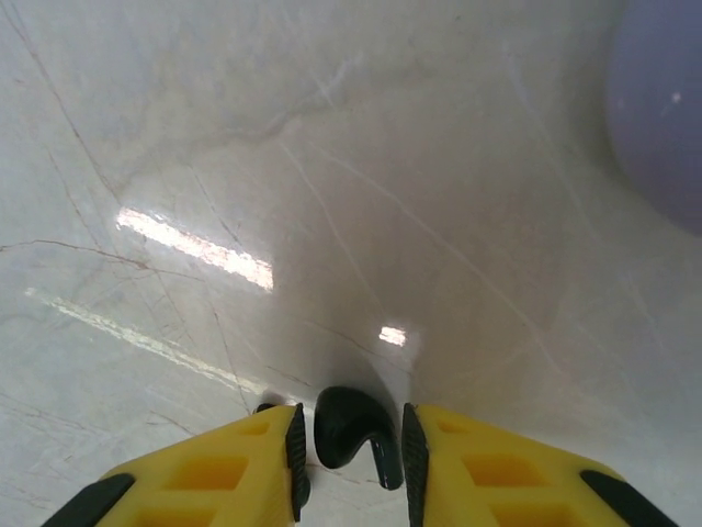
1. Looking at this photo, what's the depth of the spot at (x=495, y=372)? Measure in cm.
8.8
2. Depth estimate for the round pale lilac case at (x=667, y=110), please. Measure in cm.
5.2
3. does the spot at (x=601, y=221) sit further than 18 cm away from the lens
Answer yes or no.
no
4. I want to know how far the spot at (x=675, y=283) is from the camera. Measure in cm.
7.4
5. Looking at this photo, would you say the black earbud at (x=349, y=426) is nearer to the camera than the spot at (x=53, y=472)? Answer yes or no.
yes
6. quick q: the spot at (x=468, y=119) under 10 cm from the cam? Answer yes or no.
yes
